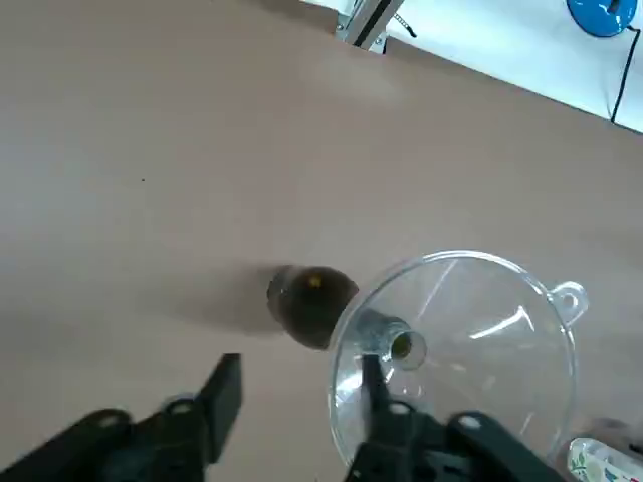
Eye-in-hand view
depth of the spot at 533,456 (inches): 3.4
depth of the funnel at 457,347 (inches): 9.0
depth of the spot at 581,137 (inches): 26.0
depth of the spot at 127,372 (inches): 18.2
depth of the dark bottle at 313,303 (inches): 14.3
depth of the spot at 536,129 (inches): 25.1
